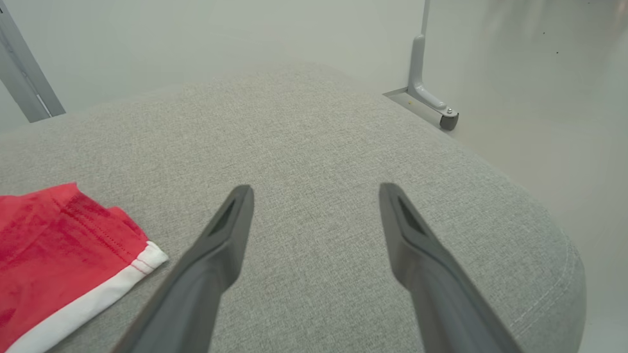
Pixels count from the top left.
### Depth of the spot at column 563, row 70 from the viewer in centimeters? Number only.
128.3

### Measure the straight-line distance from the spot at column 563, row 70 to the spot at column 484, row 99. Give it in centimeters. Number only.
45.4

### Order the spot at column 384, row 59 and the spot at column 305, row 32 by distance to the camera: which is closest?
spot at column 305, row 32

